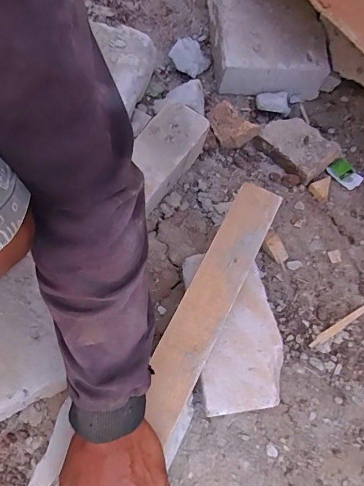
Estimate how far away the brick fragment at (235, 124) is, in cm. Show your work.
Edges: (209, 111), (249, 141)
Physical span ~ 8.9 cm
Apparent span = sqrt((249 - 209)**2 + (141 - 111)**2) = 50 px
Focal length ~ 390 px
Distance = focal length * physical span / apparent span = 390 * 8.9 / 50 = 69.4 cm
